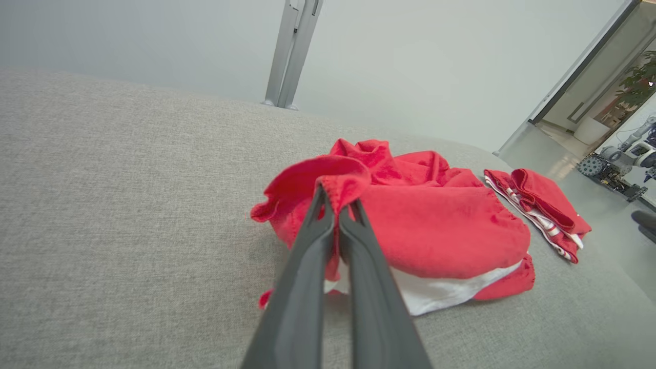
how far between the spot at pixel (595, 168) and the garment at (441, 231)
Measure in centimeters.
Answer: 352.8 centimeters.
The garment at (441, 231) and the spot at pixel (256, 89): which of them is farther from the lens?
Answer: The spot at pixel (256, 89).
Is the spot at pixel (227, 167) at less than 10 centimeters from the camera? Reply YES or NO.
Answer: NO.
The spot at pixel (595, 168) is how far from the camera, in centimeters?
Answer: 245.2 centimeters.
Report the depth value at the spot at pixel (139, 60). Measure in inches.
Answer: 20.5 inches.
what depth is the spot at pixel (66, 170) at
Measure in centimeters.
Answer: 17.1 centimeters.
